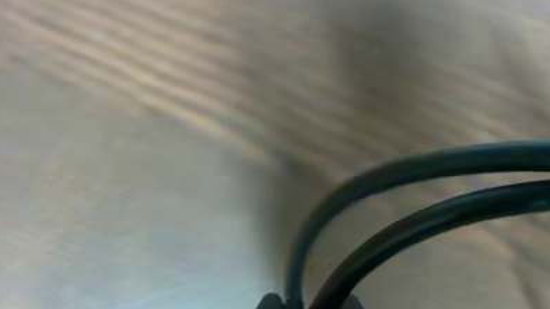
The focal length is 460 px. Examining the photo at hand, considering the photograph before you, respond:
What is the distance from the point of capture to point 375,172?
0.777 ft

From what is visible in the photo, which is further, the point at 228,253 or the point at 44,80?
the point at 44,80

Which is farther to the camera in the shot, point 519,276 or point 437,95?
point 437,95

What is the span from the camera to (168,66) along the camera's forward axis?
0.826 feet

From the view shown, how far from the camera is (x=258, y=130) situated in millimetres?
243

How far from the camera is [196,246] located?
229 millimetres

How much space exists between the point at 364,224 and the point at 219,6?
0.478 feet

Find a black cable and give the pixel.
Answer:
[496,200]

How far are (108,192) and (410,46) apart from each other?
181mm

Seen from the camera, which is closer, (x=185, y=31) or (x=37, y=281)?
(x=37, y=281)

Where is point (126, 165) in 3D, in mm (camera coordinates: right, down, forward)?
(-75, 6, 239)

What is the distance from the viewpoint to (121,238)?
0.230 meters

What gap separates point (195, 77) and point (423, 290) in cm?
16.3

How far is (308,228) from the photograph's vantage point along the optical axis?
231 millimetres

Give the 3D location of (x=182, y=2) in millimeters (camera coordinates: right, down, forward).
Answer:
(-51, -86, 261)

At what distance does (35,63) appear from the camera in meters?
0.252

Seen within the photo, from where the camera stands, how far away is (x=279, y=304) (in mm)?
87

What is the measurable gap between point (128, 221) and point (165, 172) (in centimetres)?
3.0
